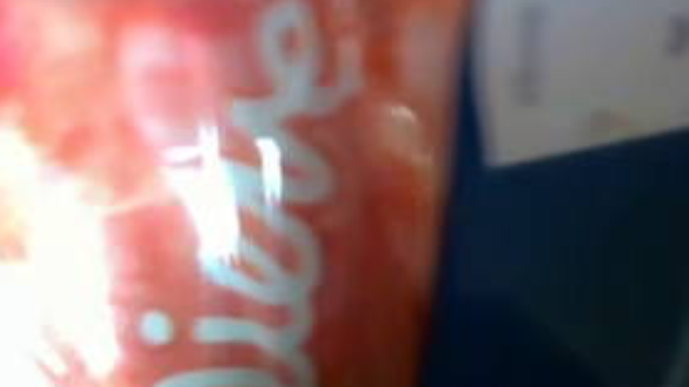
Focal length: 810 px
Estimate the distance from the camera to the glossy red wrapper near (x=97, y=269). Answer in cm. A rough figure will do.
7
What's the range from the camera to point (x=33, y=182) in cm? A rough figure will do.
7
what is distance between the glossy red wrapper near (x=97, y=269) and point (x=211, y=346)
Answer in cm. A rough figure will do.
1
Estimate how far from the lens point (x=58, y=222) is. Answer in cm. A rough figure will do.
7
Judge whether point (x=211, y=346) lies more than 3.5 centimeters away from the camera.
yes
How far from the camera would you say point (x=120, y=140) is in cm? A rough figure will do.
7
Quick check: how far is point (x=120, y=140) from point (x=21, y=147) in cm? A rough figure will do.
1
